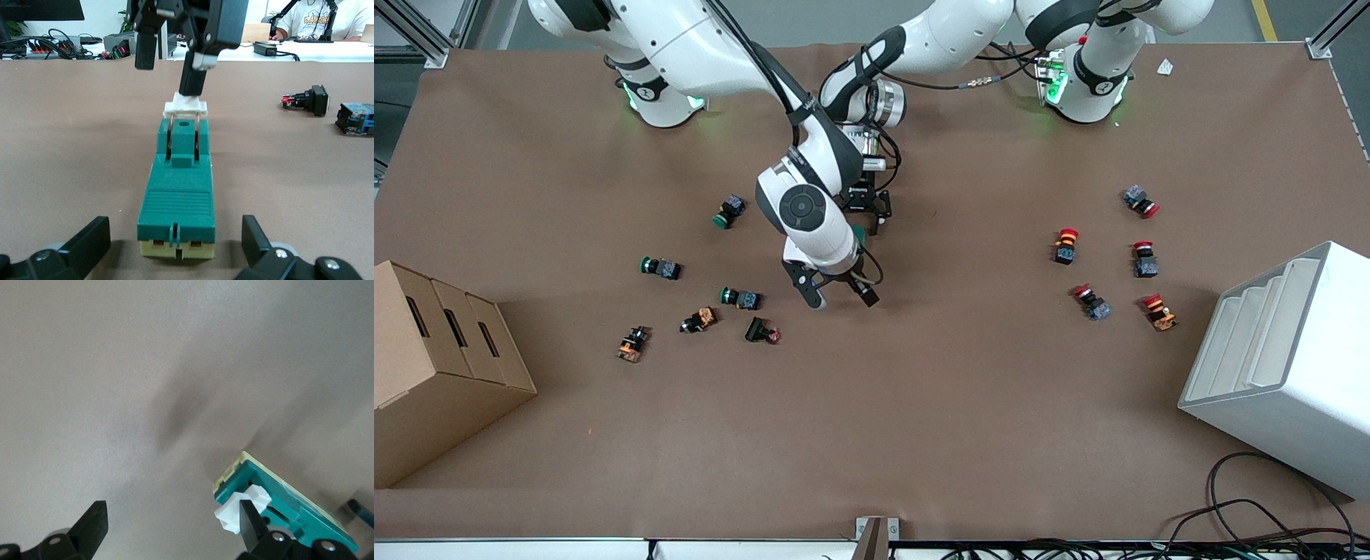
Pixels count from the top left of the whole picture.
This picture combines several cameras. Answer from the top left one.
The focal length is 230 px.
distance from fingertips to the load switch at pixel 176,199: 4.1 cm
